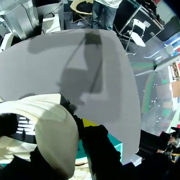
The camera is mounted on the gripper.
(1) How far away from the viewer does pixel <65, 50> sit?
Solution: Pixel <65, 50> sits about 36 centimeters away.
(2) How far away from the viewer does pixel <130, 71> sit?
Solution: Pixel <130, 71> sits about 46 centimeters away.
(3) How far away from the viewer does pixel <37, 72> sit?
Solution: Pixel <37, 72> sits about 31 centimeters away.
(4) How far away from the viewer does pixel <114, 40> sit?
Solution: Pixel <114, 40> sits about 46 centimeters away.
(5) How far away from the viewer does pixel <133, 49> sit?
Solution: Pixel <133, 49> sits about 164 centimeters away.
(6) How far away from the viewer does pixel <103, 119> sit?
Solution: Pixel <103, 119> sits about 37 centimeters away.
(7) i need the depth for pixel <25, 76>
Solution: Maybe 29 centimeters.
